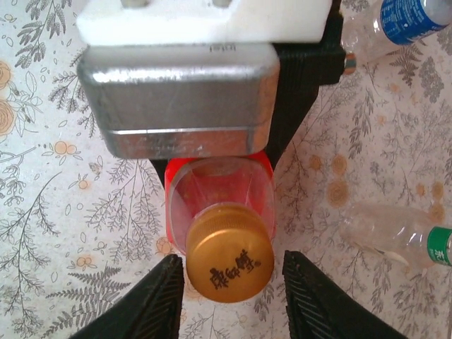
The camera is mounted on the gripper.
Scanning the photo from top to bottom, do you reach the slim bottle at pixel [392, 233] before the blue-label bottle at pixel [406, 18]?
no
Moving rightward in the image from the blue-label bottle at pixel [406, 18], is the gripper heading toward or away from the orange cap at pixel [229, 262]?
away from
Comparing closeness to the camera, which of these claims is a mistake: the orange cap at pixel [229, 262] is nearer or the slim bottle at pixel [392, 233] is nearer?
the slim bottle is nearer
Which of the slim bottle at pixel [392, 233] or the blue-label bottle at pixel [406, 18] survives longer if the picture is cropped upward from its bottom?
the blue-label bottle
In a re-render with exponential distance fog, which would show stronger contrast, the orange cap at pixel [229, 262] or the slim bottle at pixel [392, 233]?
the orange cap
Assuming x increases rightward, does the slim bottle at pixel [392, 233] have a smaller x-coordinate than the image's centre pixel?
no
